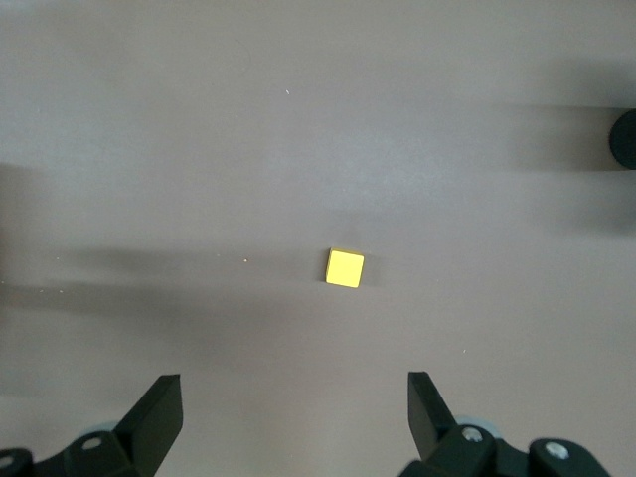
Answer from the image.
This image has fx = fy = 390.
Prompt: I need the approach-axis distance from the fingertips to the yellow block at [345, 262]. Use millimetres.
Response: 411 mm.

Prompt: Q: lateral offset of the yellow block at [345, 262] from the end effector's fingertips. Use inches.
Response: Right by 2.0 in.

